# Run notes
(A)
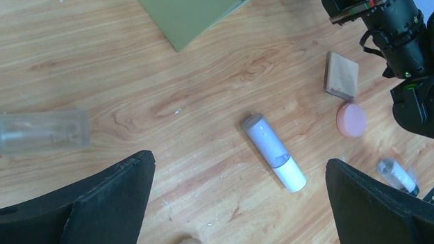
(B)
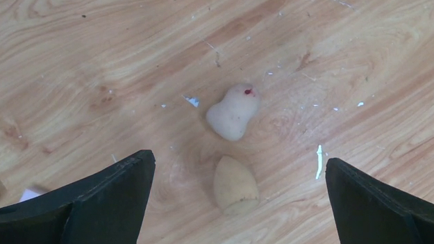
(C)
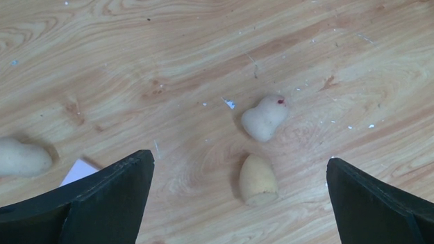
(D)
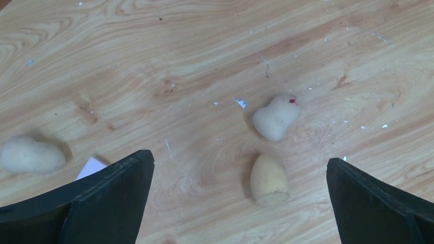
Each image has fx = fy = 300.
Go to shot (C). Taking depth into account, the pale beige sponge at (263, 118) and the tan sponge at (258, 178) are 60 mm apart.
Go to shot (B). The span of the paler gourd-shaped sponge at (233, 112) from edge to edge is 31 mm.
